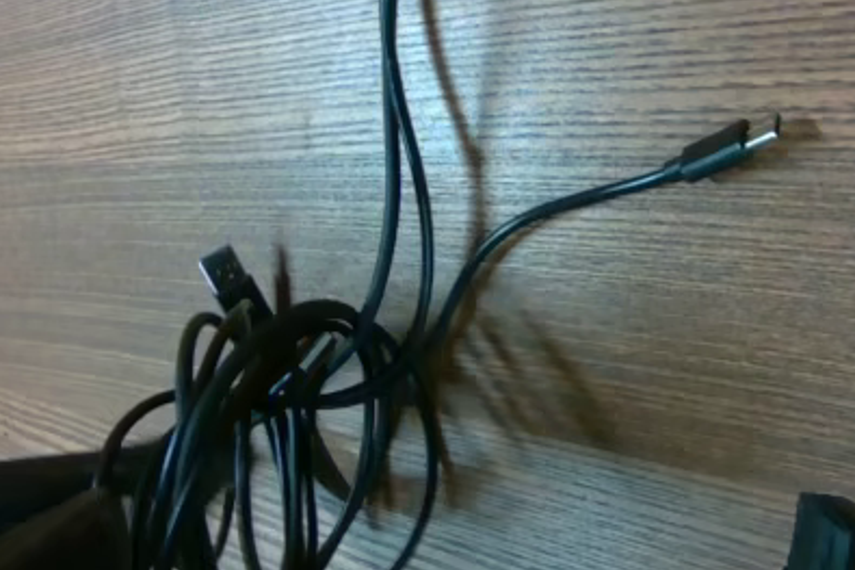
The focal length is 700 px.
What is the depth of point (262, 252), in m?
0.249
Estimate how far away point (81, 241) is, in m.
0.310
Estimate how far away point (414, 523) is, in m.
0.229
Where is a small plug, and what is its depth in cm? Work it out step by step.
Location: (724, 150)
Edges: (677, 172), (779, 121)
Apparent size = √((779 − 677)² + (172 − 121)²) = 114 px
Real size ≈ 2.5 cm
Depth = focal length × real size / apparent size = 700 × 2.5 / 114 = 15.4 cm
